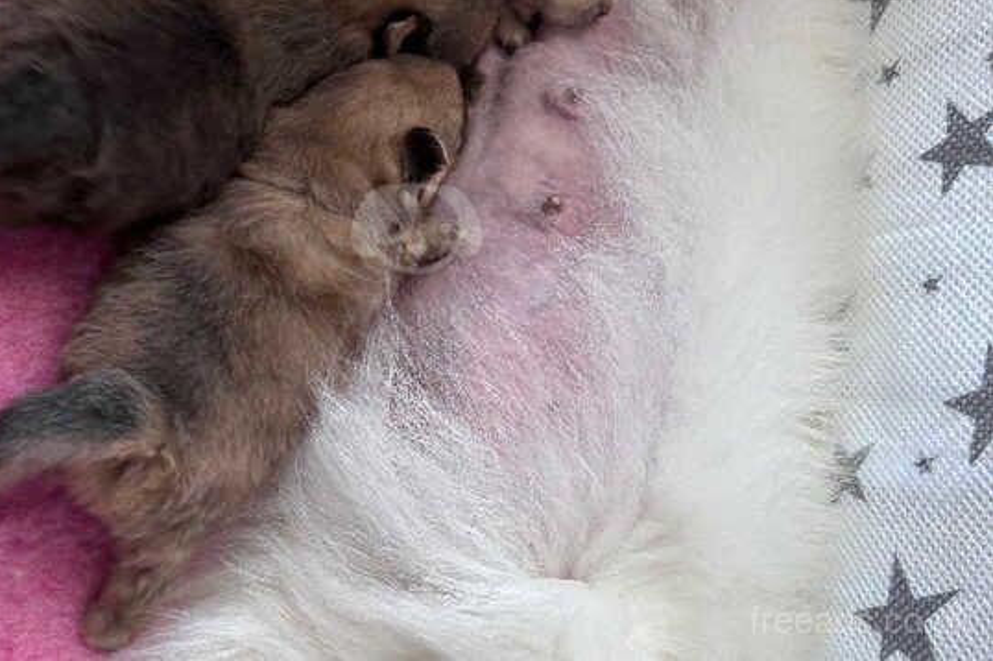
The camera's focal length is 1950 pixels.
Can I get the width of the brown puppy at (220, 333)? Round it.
6 cm.
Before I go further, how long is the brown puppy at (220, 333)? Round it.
18 cm.
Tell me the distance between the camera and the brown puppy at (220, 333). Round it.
52 cm.
